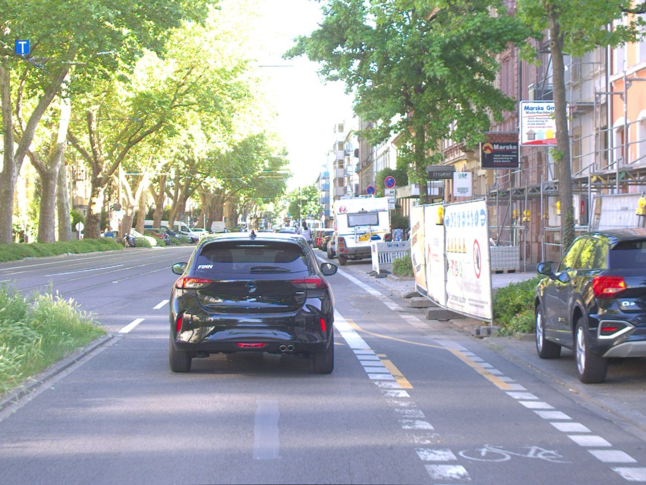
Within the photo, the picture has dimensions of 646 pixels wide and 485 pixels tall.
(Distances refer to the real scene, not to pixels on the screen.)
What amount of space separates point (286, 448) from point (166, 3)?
43432 millimetres

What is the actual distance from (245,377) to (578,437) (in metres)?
4.39

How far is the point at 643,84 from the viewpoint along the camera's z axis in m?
33.9

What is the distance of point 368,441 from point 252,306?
365 cm

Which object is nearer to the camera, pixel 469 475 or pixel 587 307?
pixel 469 475

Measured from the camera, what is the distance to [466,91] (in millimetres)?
37983

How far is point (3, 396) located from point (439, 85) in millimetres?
30748

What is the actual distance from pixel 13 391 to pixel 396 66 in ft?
91.8

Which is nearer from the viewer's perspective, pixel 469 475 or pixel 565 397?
pixel 469 475

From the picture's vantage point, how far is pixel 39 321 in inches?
627

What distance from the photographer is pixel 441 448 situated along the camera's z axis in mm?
9760

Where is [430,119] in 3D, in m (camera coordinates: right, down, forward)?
(3.06, -3.48, 39.45)

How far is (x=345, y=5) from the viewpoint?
42.6m

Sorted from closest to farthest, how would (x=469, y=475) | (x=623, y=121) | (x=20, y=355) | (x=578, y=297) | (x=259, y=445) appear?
(x=469, y=475) < (x=259, y=445) < (x=20, y=355) < (x=578, y=297) < (x=623, y=121)

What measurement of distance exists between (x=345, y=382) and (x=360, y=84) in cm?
2839

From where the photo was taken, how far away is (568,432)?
1075 cm

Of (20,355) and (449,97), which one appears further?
(449,97)

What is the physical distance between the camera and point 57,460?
29.9 ft

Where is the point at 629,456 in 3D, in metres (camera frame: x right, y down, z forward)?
(2.12, 1.47, 9.62)

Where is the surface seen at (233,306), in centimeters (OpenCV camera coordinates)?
(-87, 62, 1344)

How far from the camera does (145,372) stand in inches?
565

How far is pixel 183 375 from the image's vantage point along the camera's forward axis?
13770mm

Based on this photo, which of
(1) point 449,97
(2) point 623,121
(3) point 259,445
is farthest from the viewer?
(1) point 449,97
